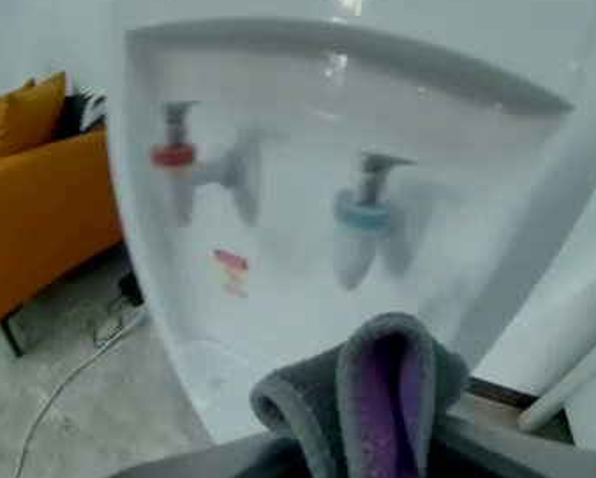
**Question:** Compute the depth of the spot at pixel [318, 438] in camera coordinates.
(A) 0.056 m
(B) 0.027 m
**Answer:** (A)

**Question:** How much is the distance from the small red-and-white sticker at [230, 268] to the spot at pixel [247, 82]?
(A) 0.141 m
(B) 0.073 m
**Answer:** (A)

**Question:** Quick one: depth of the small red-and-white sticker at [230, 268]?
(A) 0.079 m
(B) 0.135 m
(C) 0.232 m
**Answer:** (C)

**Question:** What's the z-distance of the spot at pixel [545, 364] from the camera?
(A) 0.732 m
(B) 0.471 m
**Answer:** (B)

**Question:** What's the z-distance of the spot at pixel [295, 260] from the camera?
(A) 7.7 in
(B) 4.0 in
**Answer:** (A)

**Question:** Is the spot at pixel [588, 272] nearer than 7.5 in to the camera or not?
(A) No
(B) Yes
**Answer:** (A)

